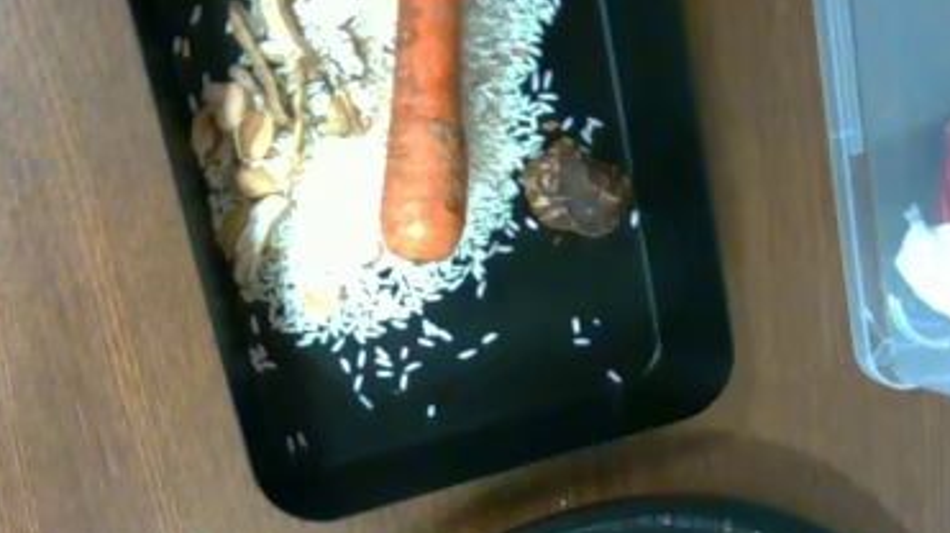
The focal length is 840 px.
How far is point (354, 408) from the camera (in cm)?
32.7
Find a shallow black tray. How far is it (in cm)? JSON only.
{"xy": [533, 403], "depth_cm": 34.4}
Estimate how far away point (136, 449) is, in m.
0.311
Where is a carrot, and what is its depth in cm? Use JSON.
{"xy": [423, 185], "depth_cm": 27.9}
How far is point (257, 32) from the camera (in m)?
0.292
